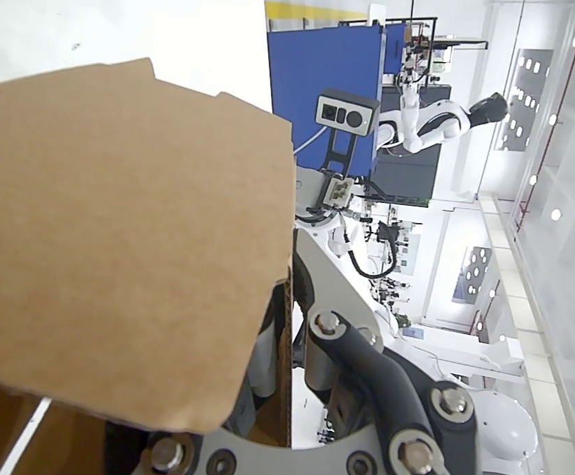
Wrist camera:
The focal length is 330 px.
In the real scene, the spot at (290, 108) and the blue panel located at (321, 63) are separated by 0.24 meters, point to point.
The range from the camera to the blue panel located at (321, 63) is 1.41 meters.
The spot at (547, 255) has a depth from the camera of 6.24 meters.
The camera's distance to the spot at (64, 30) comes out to 0.28 meters.
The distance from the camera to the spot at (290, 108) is 1.54 meters.
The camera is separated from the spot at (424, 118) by 2.34 meters.
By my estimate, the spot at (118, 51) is 0.33 meters from the camera.
